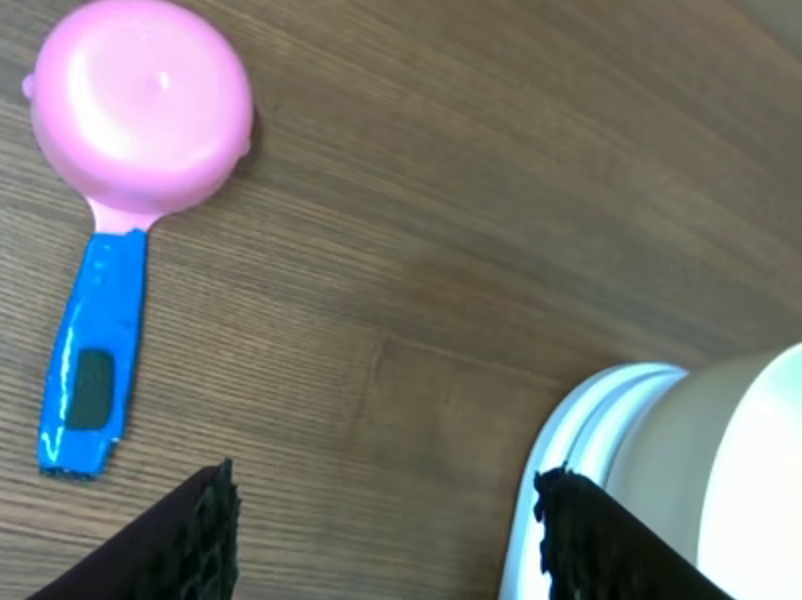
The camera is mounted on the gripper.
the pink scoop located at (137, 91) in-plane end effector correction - left 85 mm / up 34 mm
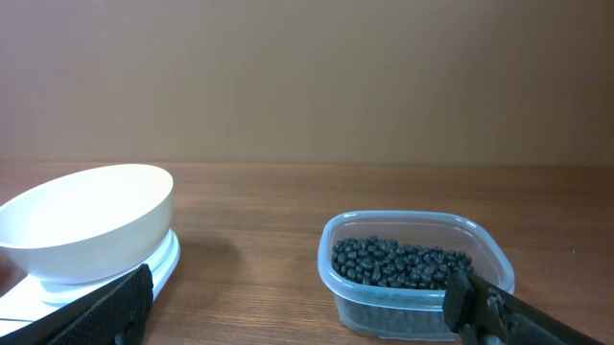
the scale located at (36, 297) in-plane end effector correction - left 271 mm / down 174 mm
